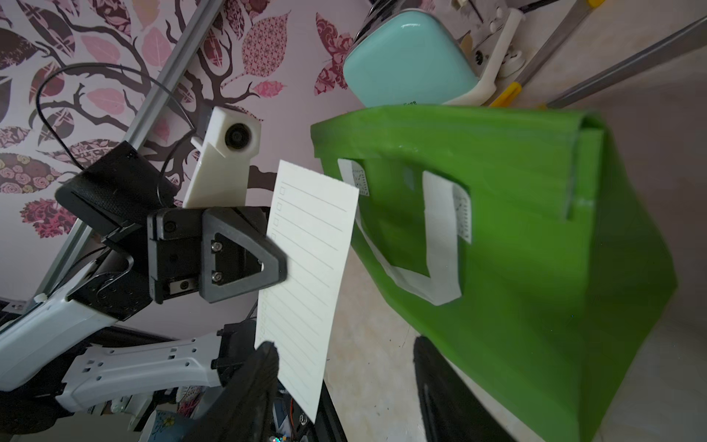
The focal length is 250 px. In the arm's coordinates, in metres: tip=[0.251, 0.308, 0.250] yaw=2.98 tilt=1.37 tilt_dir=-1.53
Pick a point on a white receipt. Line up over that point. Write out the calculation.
White receipt: pixel (313, 209)
Where the gripper would land: (526, 426)
Gap right in the image ≈ -0.011 m
Gap up in the image ≈ 0.073 m
Image right, in the arm's axes = (cos(yaw), sin(yaw)) = (cos(2.98), sin(2.98)) = (-0.987, 0.161)
Image up, in the arm's axes = (-sin(yaw), cos(yaw)) = (-0.161, -0.987)
Move = gap right * image right + gap up * image up = -0.011 * (-0.987, 0.161) + 0.073 * (-0.161, -0.987) = (-0.001, -0.074) m
Goal = tip + move = (0.251, 0.308) + (-0.001, -0.074) = (0.250, 0.234) m
Distance to move = sqrt((-0.001)^2 + (-0.074)^2) = 0.074 m
Lined up already (within 0.02 m)? 0.074 >= 0.02, so no
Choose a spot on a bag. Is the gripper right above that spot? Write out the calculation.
Bag: pixel (560, 275)
Where the gripper would land: (526, 426)
Gap right in the image ≈ 0.072 m
Gap up in the image ≈ 0.022 m
Image right, in the arm's axes = (cos(yaw), sin(yaw)) = (cos(2.98), sin(2.98)) = (-0.987, 0.161)
Image up, in the arm's axes = (-sin(yaw), cos(yaw)) = (-0.161, -0.987)
Move = gap right * image right + gap up * image up = 0.072 * (-0.987, 0.161) + 0.022 * (-0.161, -0.987) = (-0.075, -0.010) m
Goal = tip + move = (0.251, 0.308) + (-0.075, -0.010) = (0.176, 0.298) m
Distance to move = sqrt((-0.075)^2 + (-0.010)^2) = 0.076 m
Lined up (within 0.02 m)? 0.076 >= 0.02, so no
